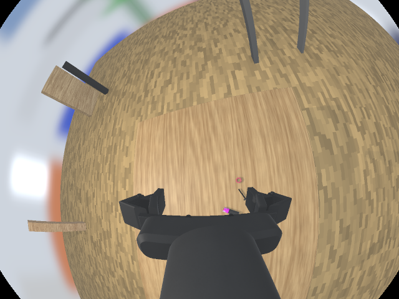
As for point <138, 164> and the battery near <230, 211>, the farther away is point <138, 164>.
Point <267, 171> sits 40.0 cm from the camera.
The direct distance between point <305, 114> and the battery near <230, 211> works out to 113.8 cm.
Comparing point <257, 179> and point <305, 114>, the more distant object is point <305, 114>.
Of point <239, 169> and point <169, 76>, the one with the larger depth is point <169, 76>.
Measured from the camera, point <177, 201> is 48.3 cm away.
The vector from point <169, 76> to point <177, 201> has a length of 173.8 cm.
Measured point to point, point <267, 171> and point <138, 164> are 50.8 cm apart.
